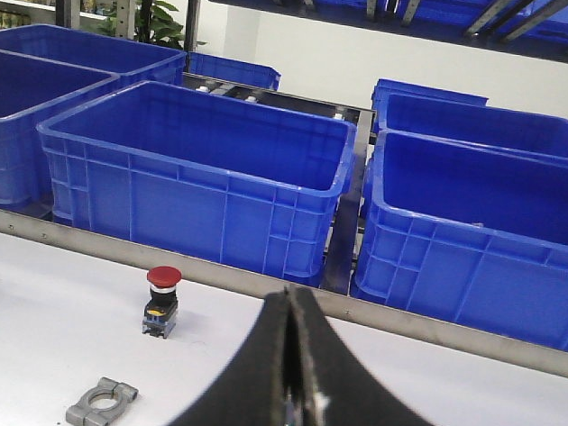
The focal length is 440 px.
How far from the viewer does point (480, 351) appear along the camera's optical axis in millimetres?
595

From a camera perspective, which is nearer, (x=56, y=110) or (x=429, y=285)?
(x=429, y=285)

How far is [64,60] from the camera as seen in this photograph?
47.65 inches

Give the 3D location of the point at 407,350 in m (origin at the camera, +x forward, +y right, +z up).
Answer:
(0.579, 0.159, -0.177)

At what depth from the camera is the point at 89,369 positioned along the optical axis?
1.520 ft

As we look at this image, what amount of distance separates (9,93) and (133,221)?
52.5 centimetres

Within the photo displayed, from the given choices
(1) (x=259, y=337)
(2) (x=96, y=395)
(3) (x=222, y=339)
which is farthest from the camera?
(3) (x=222, y=339)

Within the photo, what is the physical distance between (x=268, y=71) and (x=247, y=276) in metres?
1.608

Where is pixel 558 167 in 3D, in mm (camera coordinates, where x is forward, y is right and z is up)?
(767, 469, 79)

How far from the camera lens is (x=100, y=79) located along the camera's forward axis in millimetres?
871

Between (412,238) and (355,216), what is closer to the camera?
(412,238)

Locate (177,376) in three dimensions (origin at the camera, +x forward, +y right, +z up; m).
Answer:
(0.474, -0.112, -0.173)

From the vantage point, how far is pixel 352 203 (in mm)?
864

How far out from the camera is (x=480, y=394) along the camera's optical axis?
0.526 meters

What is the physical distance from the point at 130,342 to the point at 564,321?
526 millimetres

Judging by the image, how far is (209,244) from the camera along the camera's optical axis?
2.079 ft

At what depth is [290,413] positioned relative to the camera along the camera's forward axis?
9.6cm

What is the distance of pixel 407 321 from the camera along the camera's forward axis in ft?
1.971

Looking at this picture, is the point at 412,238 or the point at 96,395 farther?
the point at 412,238

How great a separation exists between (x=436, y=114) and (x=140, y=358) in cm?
88.6

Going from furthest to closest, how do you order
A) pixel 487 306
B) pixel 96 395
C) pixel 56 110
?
pixel 56 110 → pixel 487 306 → pixel 96 395

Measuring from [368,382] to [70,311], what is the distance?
21.69 inches

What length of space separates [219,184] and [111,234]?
0.676 ft
